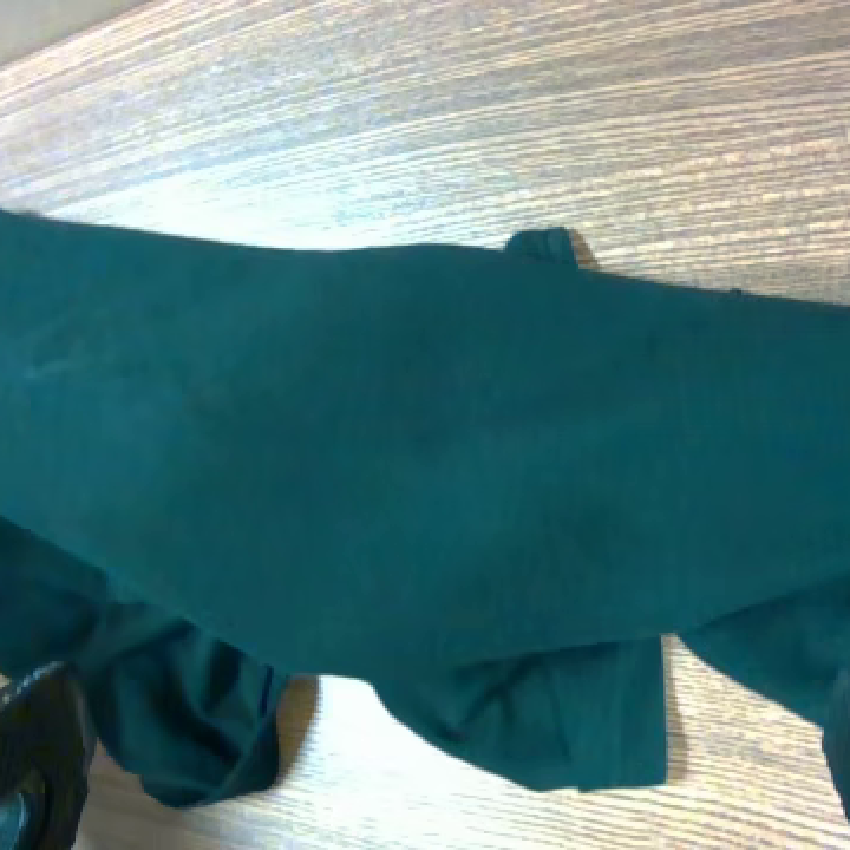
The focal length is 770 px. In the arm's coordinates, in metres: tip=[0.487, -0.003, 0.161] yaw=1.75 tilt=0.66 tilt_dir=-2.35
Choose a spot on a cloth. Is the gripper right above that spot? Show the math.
Cloth: at (497, 534)
Spot straight below the gripper: (681, 583)
Offset right in the image ≈ -0.059 m
Offset up in the image ≈ 0.014 m
Image right, in the arm's axes = (cos(yaw), sin(yaw)) = (cos(1.75), sin(1.75)) = (-0.178, 0.984)
Image up, in the arm's axes = (-sin(yaw), cos(yaw)) = (-0.984, -0.178)
Move = offset right · image right + offset up · image up = -0.059 · (-0.178, 0.984) + 0.014 · (-0.984, -0.178) = (-0.003, -0.061) m
Goal = tip + move = (0.487, -0.003) + (-0.003, -0.061) = (0.484, -0.064) m
Distance to move = √((-0.003)² + (-0.061)²) = 0.061 m
Lined up (within 0.02 m)? 0.061 ≥ 0.02, so no
